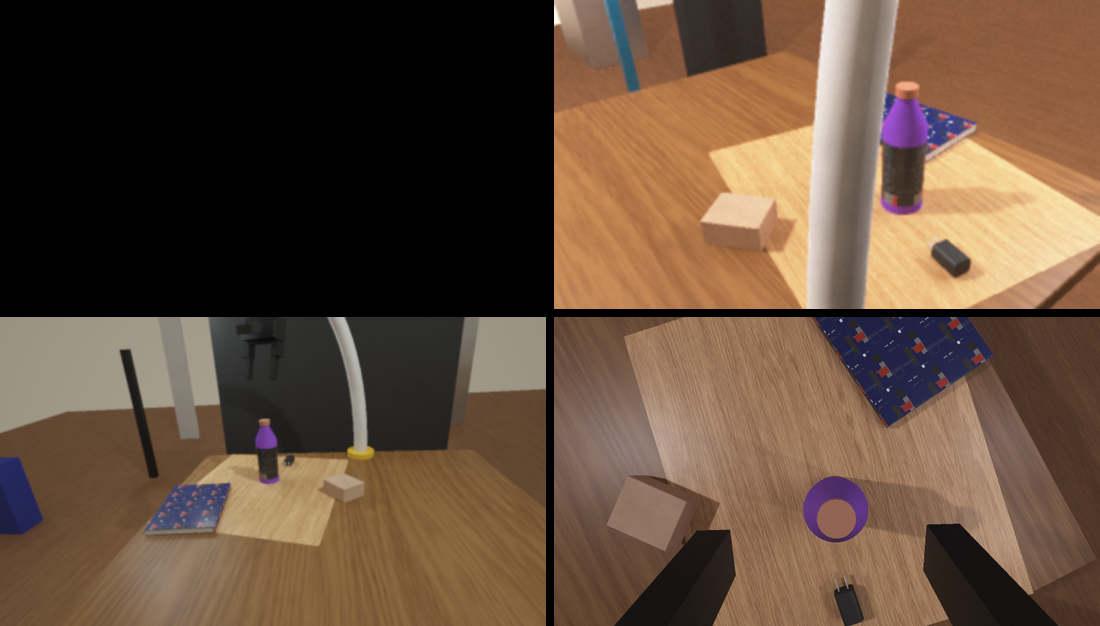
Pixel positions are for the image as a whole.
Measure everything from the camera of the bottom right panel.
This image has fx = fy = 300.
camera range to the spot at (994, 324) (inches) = 40.8
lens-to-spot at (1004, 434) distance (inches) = 16.5
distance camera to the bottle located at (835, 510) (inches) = 9.1
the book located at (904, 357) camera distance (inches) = 16.0
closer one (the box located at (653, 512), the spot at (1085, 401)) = box located at (653, 512)
